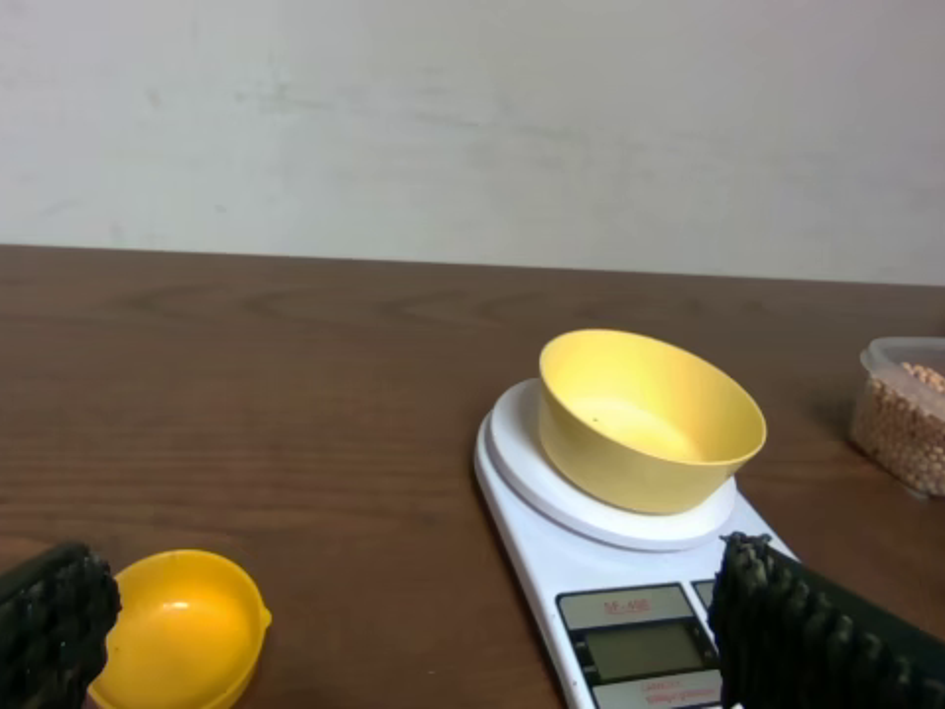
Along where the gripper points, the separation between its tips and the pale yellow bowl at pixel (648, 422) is 25.1 cm.
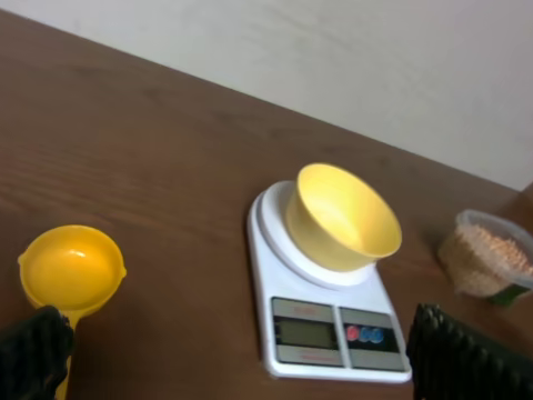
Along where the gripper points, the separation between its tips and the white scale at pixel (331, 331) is 16.5 cm.
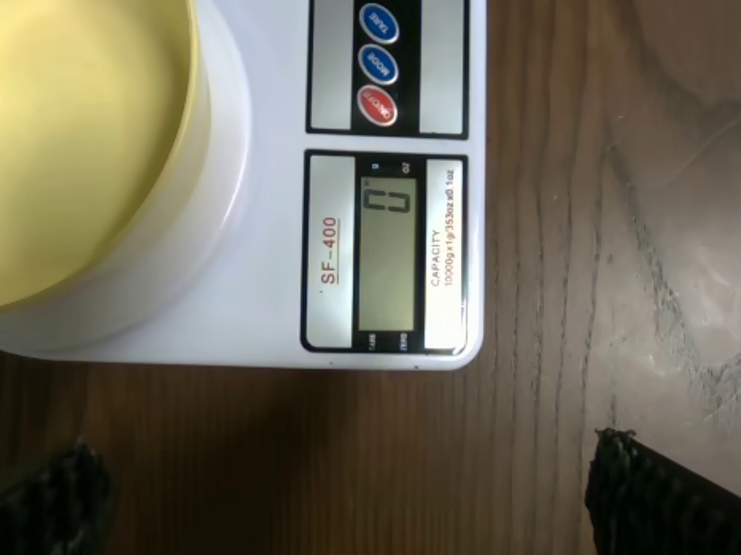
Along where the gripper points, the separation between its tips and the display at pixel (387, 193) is 10.2 cm.
